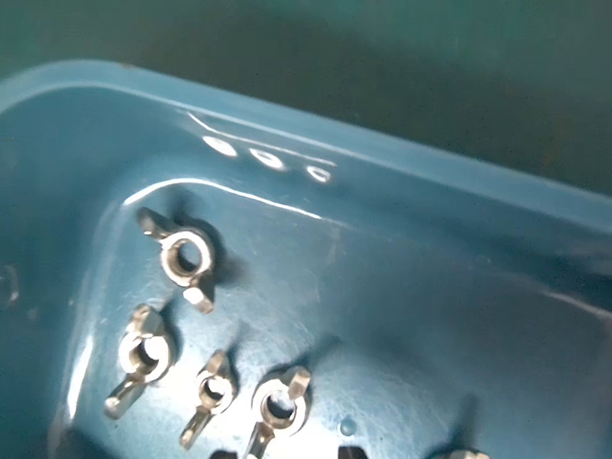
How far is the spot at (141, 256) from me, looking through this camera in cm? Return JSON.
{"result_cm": 15.8}
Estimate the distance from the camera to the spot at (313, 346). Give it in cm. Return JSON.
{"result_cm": 15.5}
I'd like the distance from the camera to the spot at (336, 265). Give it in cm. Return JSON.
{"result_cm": 15.6}
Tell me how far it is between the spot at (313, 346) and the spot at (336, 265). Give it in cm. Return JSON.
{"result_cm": 2.9}
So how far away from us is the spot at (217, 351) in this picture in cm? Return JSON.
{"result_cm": 15.5}
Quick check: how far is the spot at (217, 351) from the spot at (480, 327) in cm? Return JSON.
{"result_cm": 9.5}
